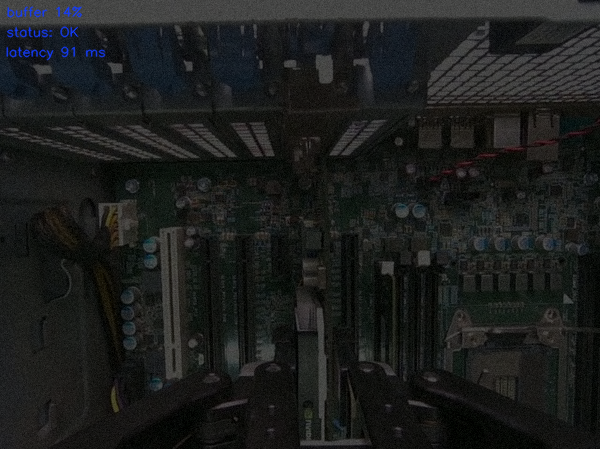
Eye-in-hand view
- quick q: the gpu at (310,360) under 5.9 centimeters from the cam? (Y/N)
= N
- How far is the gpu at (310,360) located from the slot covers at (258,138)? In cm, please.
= 9.1
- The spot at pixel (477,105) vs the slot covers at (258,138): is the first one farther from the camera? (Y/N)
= Y
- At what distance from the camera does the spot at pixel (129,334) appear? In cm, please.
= 21.2
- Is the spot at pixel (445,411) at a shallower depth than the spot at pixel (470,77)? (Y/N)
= Y
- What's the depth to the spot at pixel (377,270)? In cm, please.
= 21.6
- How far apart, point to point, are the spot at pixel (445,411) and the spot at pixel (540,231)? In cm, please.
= 17.0
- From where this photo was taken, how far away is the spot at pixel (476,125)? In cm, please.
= 20.3
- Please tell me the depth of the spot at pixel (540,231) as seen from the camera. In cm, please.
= 21.9
